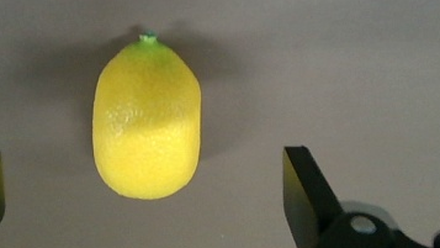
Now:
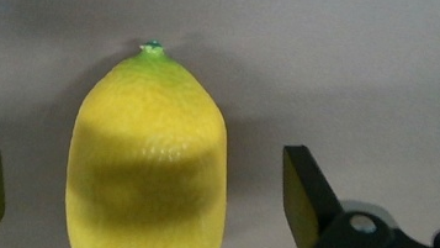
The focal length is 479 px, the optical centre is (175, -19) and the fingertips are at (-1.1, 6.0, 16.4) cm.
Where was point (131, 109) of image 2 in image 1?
[135, 83]
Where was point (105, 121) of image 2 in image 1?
[117, 91]
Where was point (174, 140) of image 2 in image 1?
[164, 104]
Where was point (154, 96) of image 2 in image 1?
[150, 74]
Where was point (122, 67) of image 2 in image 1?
[127, 52]
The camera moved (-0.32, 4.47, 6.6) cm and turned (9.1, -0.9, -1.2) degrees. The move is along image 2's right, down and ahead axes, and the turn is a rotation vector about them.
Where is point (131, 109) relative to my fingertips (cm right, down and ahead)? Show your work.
Same point in image 1: (135, 83)
Lens distortion: small
With the camera's turn undone = (135, 83) rotated by (-9.1, 0.9, 1.2) degrees = (138, 165)
Disparity in y = 165 - 109 = 56 px
Pixels from centre = 165 - (-19) = 184 px
Depth = (focal length * move down - pixels from centre * move ahead) / disparity = (479 * 4.47 - 184 * 6.6) / 56 = (2141.13 - 1214.4) / 56 = 926.73 / 56 = 16.5 cm
Right of the camera = (x - centre x) * depth / focal length = (131 - 175) * 16.5 / 479 = -1.5 cm
Down from the camera = (y - centre y) * depth / focal length = (109 - (-19)) * 16.5 / 479 = 4.4 cm
From the fingertips = (right, down, depth) - fingertips = (-1.5, 4.4, 16.5) - (-1.1, 6.0, 16.4) = (-0.4, -1.6, 0.1) cm
Would closing now pinch that exact spot? maybe
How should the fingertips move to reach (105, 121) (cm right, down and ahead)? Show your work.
Same point in image 1: (117, 91)
Lens distortion: small
With the camera's turn undone = (117, 91) rotated by (-9.1, 0.9, 1.2) degrees = (119, 173)
Disparity in y = 173 - 121 = 52 px
Pixels from centre = 173 - (-19) = 192 px
Depth = (focal length * move down - pixels from centre * move ahead) / disparity = (479 * 4.47 - 192 * 6.6) / 52 = (2141.13 - 1267.2) / 52 = 873.93 / 52 = 16.8 cm
Right of the camera = (x - centre x) * depth / focal length = (105 - 175) * 16.8 / 479 = -2.5 cm
Down from the camera = (y - centre y) * depth / focal length = (121 - (-19)) * 16.8 / 479 = 4.9 cm
From the fingertips = (right, down, depth) - fingertips = (-2.5, 4.9, 16.8) - (-1.1, 6.0, 16.4) = (-1.4, -1.1, 0.4) cm
Would closing now pinch that exact spot? maybe
